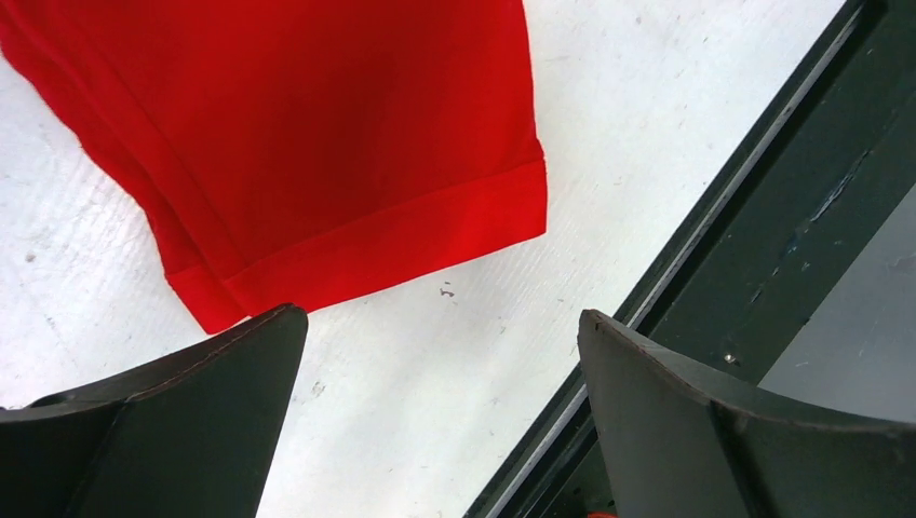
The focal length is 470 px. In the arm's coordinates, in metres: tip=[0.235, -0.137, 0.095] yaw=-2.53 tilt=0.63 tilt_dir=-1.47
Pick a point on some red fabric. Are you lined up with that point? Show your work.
Red fabric: pixel (310, 128)
Spot straight below the gripper: (391, 249)
Gap right in the picture ~ -0.031 m
Gap up in the picture ~ 0.053 m
Picture right, in the arm's axes = (cos(yaw), sin(yaw)) = (cos(-2.53), sin(-2.53)) = (-0.819, -0.574)
Picture up, in the arm's axes = (-sin(yaw), cos(yaw)) = (0.574, -0.819)
Move = gap right * picture right + gap up * picture up = -0.031 * (-0.819, -0.574) + 0.053 * (0.574, -0.819) = (0.056, -0.026) m
New position = tip + move = (0.235, -0.137) + (0.056, -0.026) = (0.291, -0.163) m
Distance to move = sqrt(0.056**2 + (-0.026)**2) = 0.062 m
Lined up (within 0.02 m)? 0.062 >= 0.02, so no
